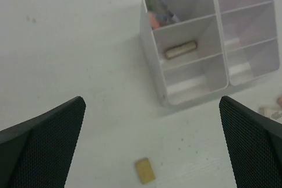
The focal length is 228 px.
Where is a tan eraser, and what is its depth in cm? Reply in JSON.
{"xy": [181, 49], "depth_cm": 39.4}
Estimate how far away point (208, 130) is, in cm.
38.7
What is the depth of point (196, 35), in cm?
36.2
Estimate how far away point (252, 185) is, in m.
0.100
